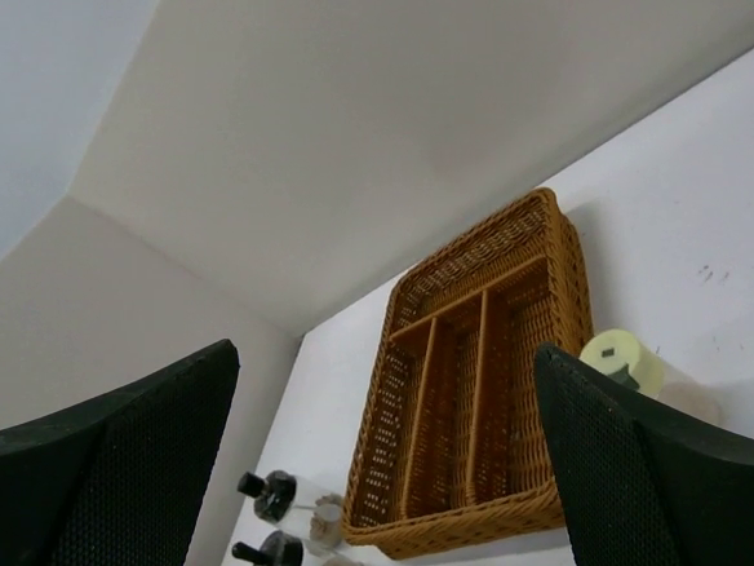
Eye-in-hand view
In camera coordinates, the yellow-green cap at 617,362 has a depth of 33.3 cm.
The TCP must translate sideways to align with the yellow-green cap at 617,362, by 14.6 cm right.
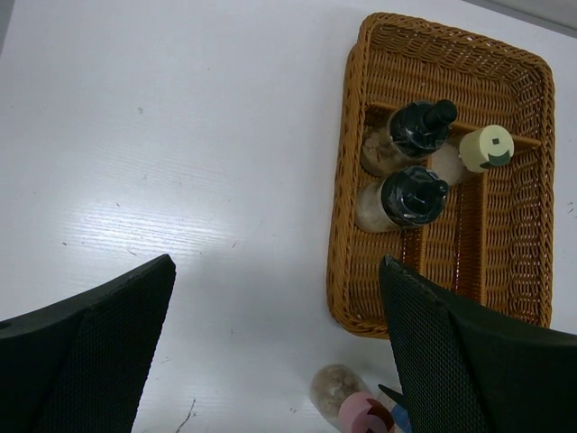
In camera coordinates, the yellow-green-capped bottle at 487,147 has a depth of 38.7 cm.
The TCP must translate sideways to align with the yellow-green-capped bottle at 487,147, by 22.3 cm right.
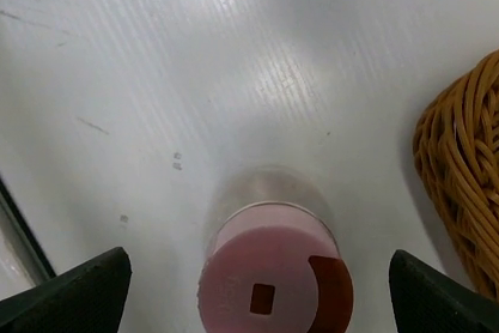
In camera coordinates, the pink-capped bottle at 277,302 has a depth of 13.8 cm.
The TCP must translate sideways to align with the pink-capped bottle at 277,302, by 0.6 cm right.
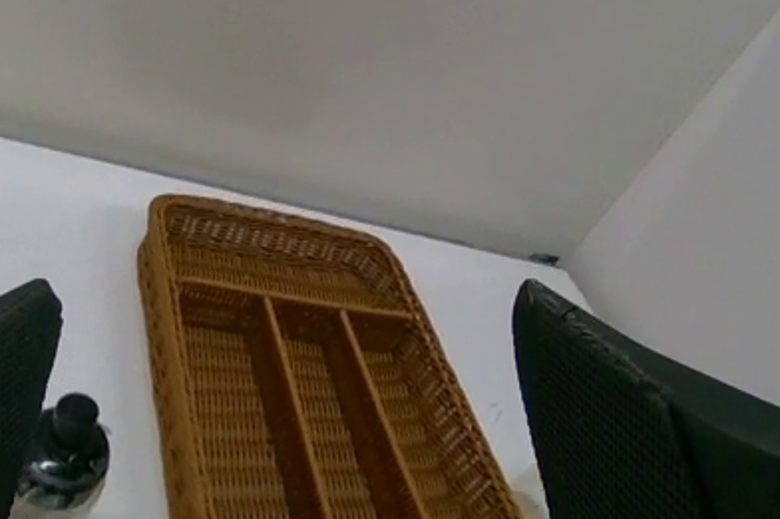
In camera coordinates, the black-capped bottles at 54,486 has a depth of 43.9 cm.
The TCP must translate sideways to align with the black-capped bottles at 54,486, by 14.0 cm left.
